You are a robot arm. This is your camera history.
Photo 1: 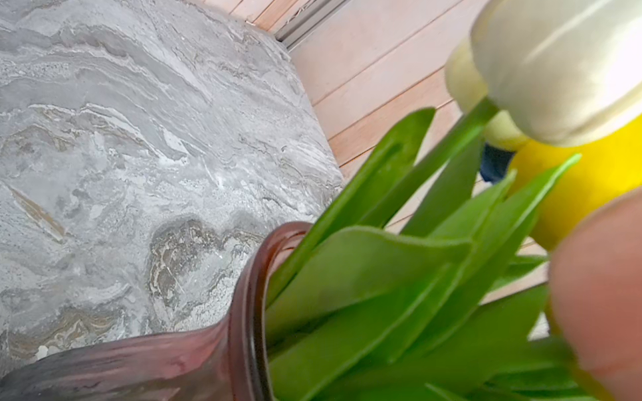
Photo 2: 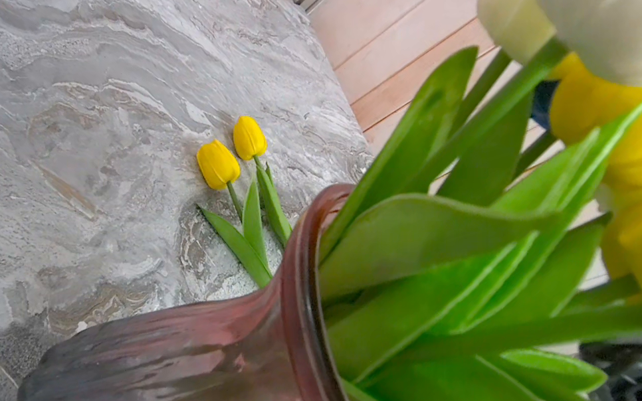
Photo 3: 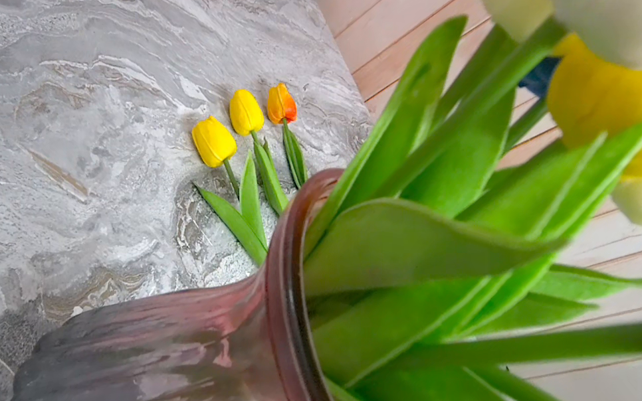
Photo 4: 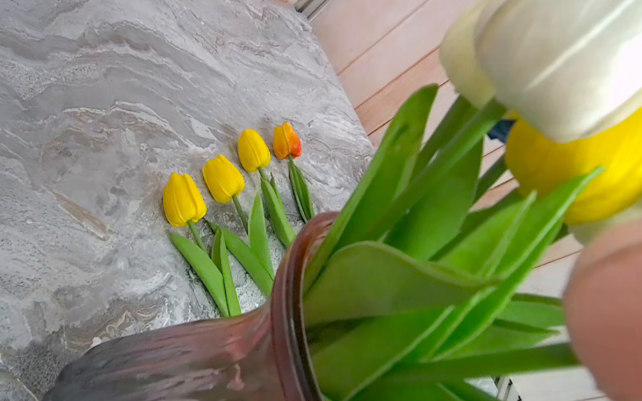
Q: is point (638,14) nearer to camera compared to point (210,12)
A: Yes
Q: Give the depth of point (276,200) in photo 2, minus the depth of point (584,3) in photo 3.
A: 39.6 centimeters
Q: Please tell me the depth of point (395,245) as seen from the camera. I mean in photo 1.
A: 10.0 centimeters
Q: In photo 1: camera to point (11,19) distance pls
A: 33.6 centimeters
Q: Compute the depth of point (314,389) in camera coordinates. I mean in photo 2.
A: 10.3 centimeters
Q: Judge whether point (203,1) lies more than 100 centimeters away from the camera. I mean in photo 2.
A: No
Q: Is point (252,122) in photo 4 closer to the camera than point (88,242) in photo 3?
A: No
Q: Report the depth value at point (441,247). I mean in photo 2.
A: 9.0 centimeters
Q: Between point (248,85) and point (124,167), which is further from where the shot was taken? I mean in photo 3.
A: Point (248,85)
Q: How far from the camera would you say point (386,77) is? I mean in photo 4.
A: 83.2 centimeters
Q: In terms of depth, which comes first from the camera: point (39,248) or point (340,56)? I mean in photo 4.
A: Point (39,248)
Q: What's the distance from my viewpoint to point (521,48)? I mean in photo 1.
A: 9.5 centimeters
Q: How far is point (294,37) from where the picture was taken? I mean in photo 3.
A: 67.4 centimeters
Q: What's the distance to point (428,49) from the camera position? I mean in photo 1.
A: 79.3 centimeters
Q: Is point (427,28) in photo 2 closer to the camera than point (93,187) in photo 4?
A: No
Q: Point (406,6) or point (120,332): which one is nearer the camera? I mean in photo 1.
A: Point (120,332)
